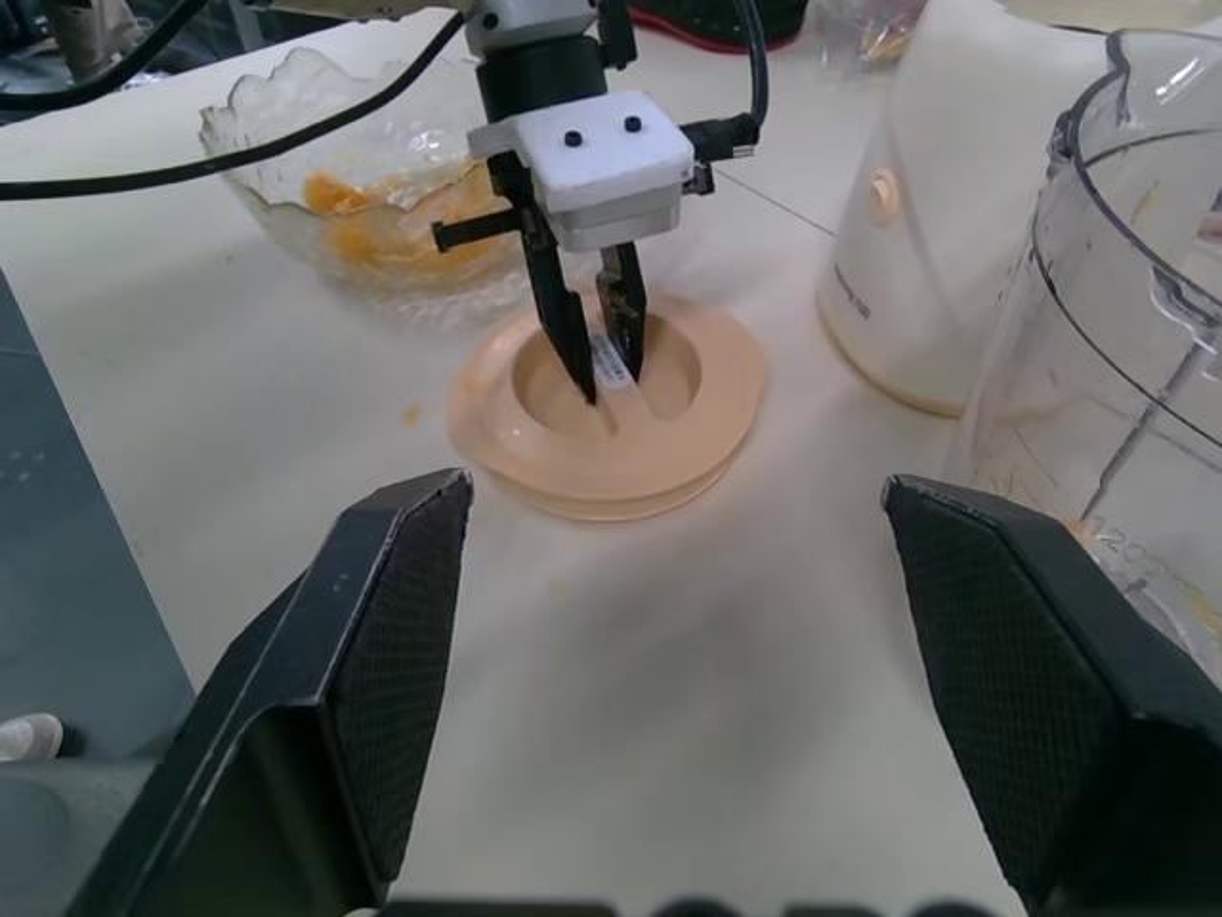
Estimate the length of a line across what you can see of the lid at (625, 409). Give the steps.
Actual size ~ 13.5 cm
Edges: (450, 433), (762, 392)
Size in pixels = sqrt((762 - 450)**2 + (433 - 392)**2) = 315 px
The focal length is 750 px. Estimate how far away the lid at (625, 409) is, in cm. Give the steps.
Depth = focal length * actual size / size in pixels = 750 * 13.5 / 315 = 32.1 cm
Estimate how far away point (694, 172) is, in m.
0.225
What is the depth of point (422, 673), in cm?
8.0
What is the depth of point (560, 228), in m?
0.228
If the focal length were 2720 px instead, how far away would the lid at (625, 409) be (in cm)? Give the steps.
Depth = focal length * actual size / size in pixels = 2720 * 13.5 / 315 = 116.6 cm
